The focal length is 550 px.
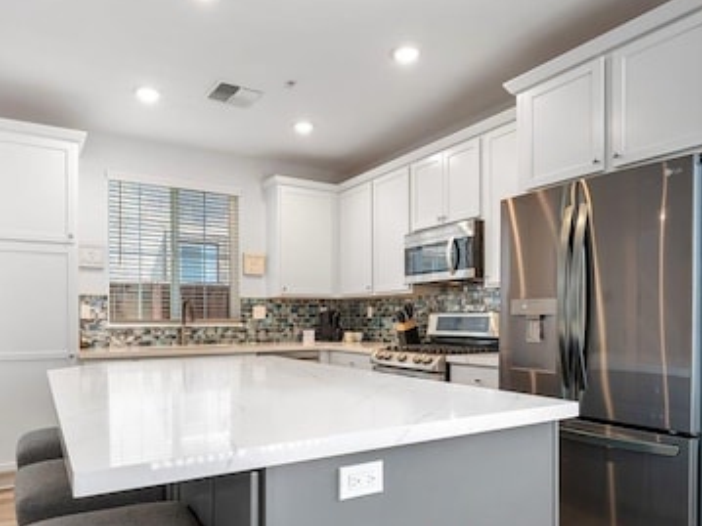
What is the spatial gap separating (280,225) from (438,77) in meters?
2.02

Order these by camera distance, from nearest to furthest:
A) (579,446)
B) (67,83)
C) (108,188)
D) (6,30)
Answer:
1. (579,446)
2. (6,30)
3. (67,83)
4. (108,188)

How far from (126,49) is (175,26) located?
42 centimetres

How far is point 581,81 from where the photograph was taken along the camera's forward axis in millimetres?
2762

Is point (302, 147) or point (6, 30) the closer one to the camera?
point (6, 30)

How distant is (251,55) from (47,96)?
5.10 feet

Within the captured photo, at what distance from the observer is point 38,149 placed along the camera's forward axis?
3673 mm

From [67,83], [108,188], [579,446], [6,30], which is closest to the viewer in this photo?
[579,446]

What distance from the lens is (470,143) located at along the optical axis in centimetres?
383

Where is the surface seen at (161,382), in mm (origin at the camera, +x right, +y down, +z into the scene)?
(-667, 421, 1871)

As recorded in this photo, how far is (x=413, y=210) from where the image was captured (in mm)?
4353

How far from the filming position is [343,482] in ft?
3.67

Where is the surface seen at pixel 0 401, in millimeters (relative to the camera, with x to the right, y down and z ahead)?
(-2236, 888, 3351)

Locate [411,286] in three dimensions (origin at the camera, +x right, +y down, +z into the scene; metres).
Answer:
(0.47, 0.20, 4.38)

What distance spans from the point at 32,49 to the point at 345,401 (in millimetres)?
2919

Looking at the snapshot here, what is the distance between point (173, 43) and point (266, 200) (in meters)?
2.20

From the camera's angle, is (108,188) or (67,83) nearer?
(67,83)

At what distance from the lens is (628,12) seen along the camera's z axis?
9.45ft

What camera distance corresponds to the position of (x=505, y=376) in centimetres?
280

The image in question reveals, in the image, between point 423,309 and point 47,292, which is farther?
point 423,309

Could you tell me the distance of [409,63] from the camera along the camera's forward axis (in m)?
3.42

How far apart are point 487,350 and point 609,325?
1.51 m

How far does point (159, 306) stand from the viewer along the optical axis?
4733 millimetres
